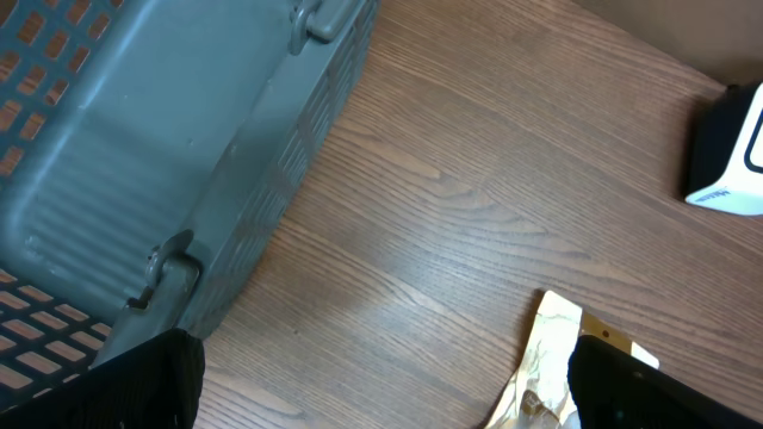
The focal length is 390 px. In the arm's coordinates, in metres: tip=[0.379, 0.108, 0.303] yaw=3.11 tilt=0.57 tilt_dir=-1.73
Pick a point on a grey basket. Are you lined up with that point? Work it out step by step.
Grey basket: at (142, 142)
Spot straight below the gripper: (357, 279)
Offset right in the image: about -0.222 m
Offset up in the image: about 0.138 m
Image right, in the arm's axes = (cos(yaw), sin(yaw)) = (cos(3.11), sin(3.11)) = (-1.000, 0.032)
Image up, in the arm's axes = (-sin(yaw), cos(yaw)) = (-0.032, -1.000)
Move = offset right * image right + offset up * image up = -0.222 * (-1.000, 0.032) + 0.138 * (-0.032, -1.000) = (0.218, -0.145) m
Target = tip + move = (0.379, 0.108) + (0.218, -0.145) = (0.597, -0.037) m
Length of the move = sqrt(0.218^2 + (-0.145)^2) = 0.262 m
Lined up (within 0.02 m)? 0.262 >= 0.02, so no
